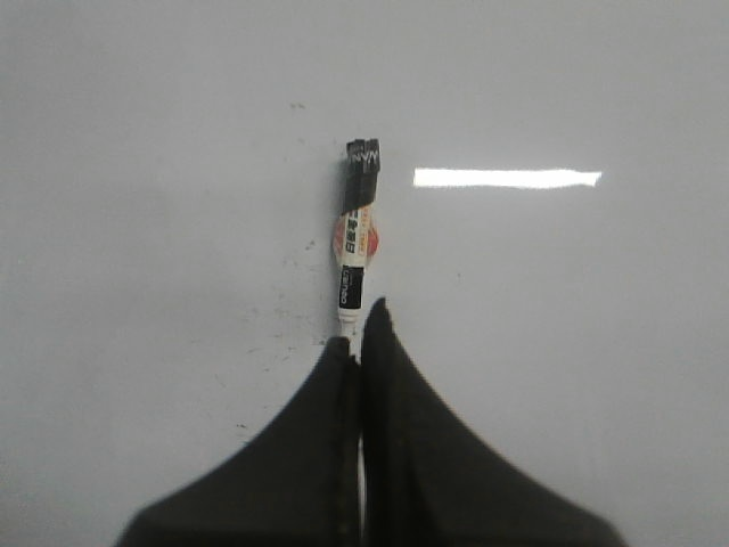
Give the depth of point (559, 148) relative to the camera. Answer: 36.1 cm
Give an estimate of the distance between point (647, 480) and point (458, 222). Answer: 21.8 cm
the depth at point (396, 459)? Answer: 7.8 cm
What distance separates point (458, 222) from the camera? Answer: 36.9 cm
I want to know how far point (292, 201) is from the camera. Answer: 37.0 cm
